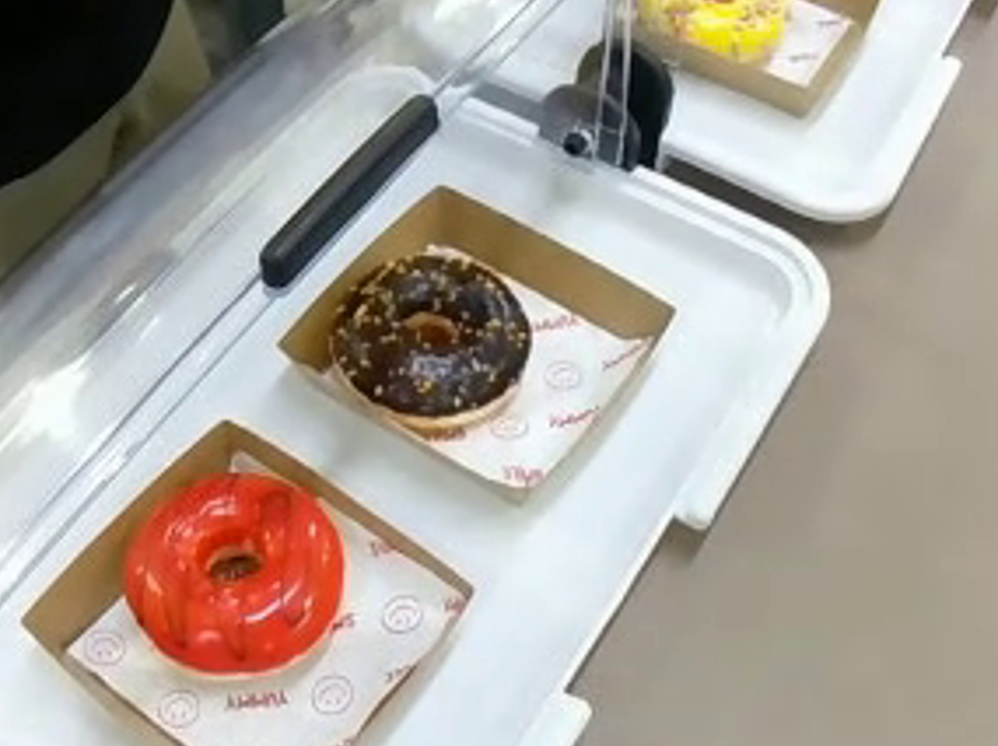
Question: With the photo rotated by two full turns, is the red glazed donut near (236, 562) to the right or left of the black handle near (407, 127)?
[1] right
[2] left
Answer: 2

Question: Suppose the image is a map with north at the bottom. Is the black handle north of the red glazed donut near (236, 562)?
[1] no
[2] yes
Answer: 1

Question: Suppose the red glazed donut near (236, 562) was accidentally set down in the black handle's spot. To return it, should it go left or right in this view?
[1] right
[2] left
Answer: 2

Question: Scanning this photo from top to bottom, which of the chocolate donut near (432, 334) or the black handle do you reach last?
[1] the black handle
[2] the chocolate donut
Answer: 2

